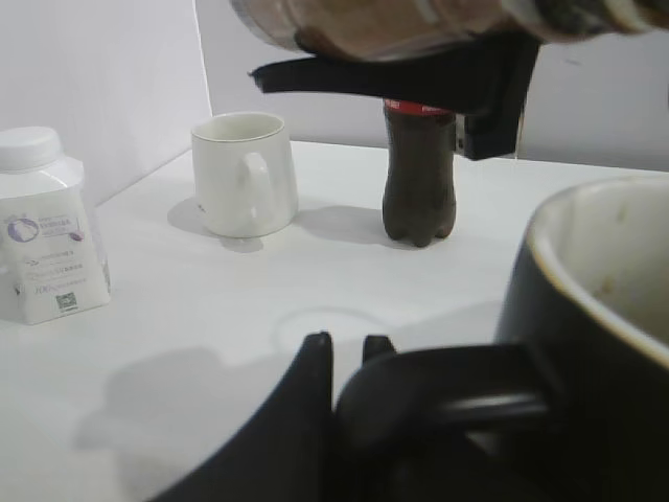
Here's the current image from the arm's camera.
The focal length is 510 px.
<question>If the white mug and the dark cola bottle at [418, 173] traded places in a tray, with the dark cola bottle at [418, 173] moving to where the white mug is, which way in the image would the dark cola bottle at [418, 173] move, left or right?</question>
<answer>left</answer>
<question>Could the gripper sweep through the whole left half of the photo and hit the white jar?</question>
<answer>yes</answer>
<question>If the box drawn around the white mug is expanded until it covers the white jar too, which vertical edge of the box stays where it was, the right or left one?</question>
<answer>right</answer>
